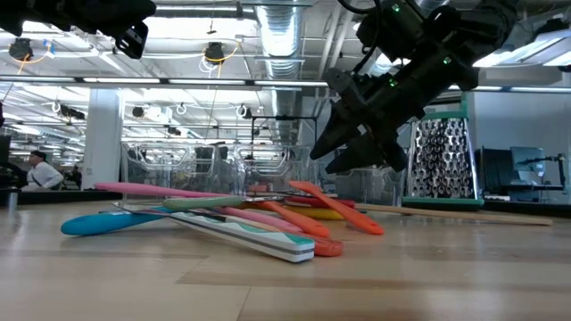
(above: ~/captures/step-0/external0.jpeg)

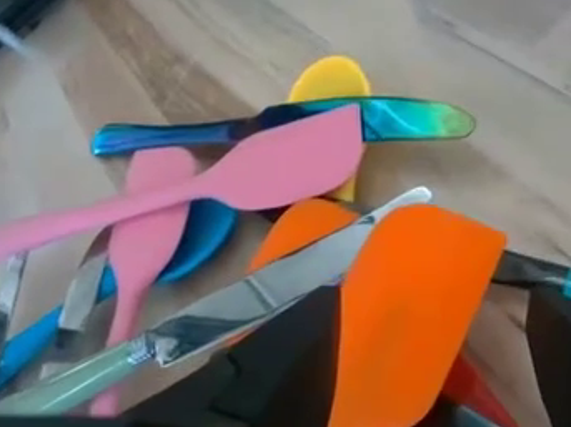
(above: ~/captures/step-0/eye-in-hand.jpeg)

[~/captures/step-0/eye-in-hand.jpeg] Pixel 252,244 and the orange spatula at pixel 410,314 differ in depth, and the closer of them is the orange spatula at pixel 410,314.
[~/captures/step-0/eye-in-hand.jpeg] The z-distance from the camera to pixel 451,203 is 19.2 cm.
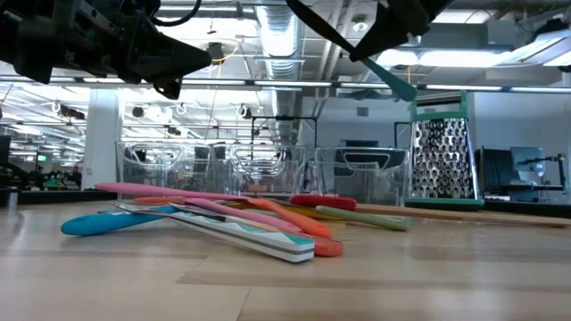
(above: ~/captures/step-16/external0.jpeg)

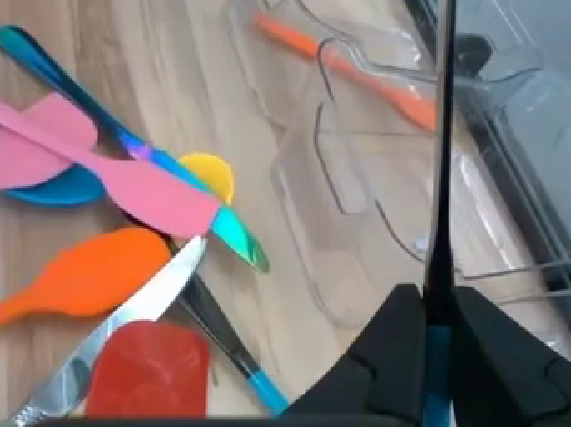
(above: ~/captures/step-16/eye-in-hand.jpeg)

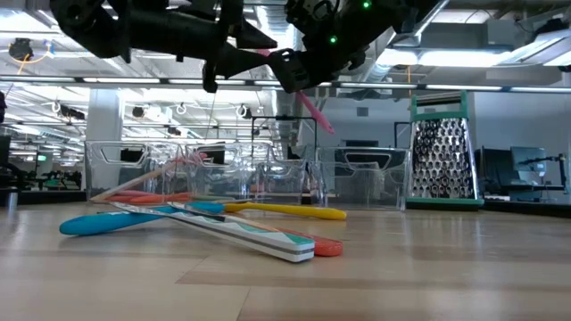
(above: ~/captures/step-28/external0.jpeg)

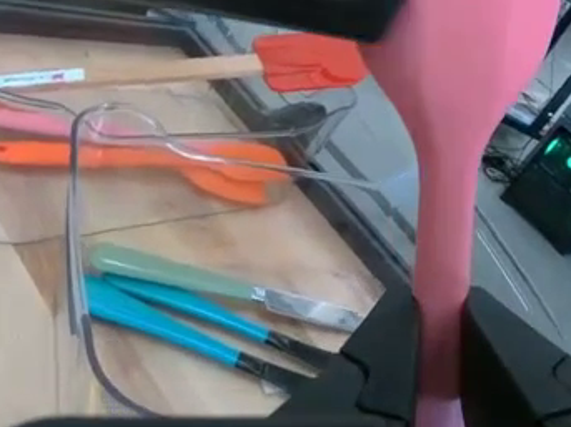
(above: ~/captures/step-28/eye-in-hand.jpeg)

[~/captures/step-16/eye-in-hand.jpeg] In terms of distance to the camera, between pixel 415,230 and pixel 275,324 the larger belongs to pixel 415,230.
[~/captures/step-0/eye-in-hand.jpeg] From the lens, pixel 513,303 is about 16.4 cm away.
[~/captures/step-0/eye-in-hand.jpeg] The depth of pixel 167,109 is 31.5 cm.
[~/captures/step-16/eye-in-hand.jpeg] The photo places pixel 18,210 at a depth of 32.3 cm.
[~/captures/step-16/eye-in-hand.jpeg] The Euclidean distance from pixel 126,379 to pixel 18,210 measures 11.6 cm.
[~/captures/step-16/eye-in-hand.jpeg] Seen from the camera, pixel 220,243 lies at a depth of 35.7 cm.
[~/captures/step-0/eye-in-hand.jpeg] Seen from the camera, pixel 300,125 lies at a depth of 22.2 cm.
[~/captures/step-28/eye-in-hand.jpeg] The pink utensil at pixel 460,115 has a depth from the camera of 9.3 cm.
